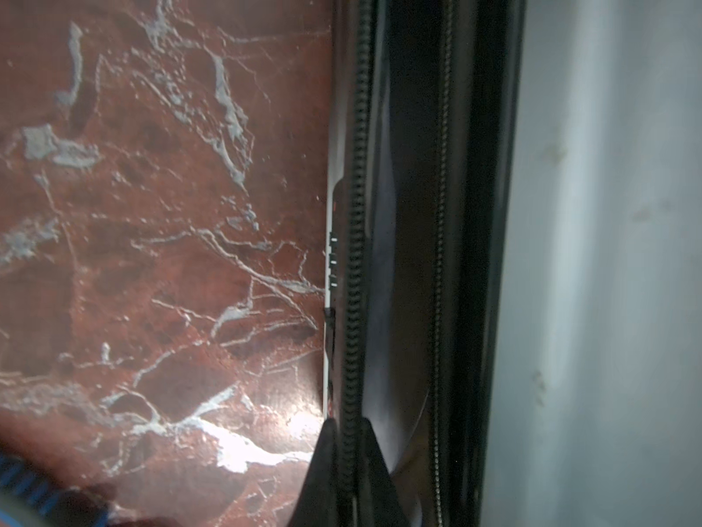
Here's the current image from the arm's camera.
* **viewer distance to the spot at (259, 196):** 172 mm
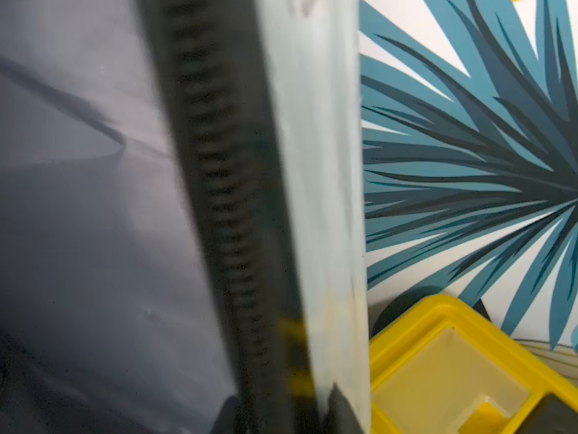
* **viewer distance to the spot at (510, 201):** 348 mm
